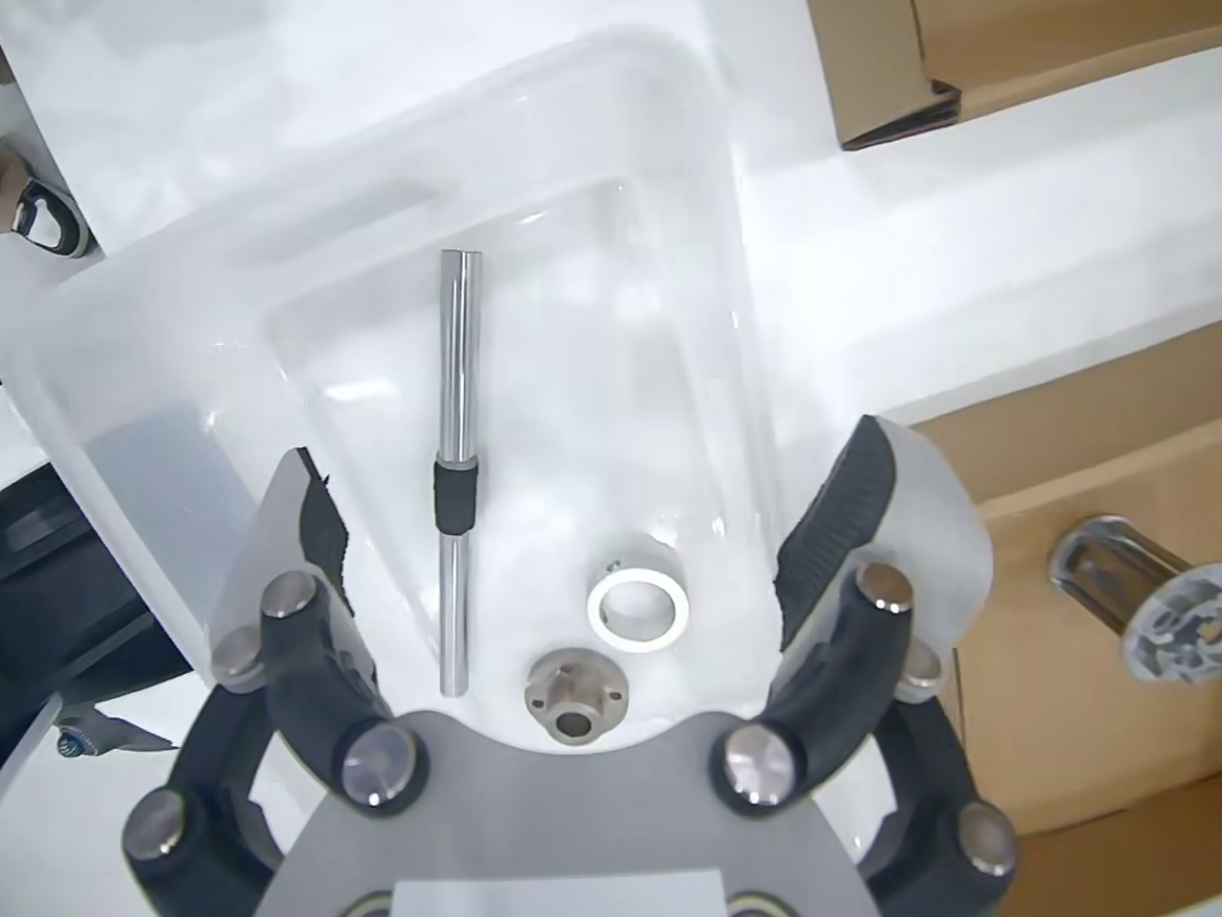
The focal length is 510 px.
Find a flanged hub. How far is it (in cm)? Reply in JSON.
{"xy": [573, 696], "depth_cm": 25.5}
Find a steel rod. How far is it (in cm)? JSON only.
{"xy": [455, 367], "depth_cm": 22.5}
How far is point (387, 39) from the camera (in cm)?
18.4
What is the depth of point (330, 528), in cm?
9.9
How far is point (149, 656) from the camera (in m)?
0.588
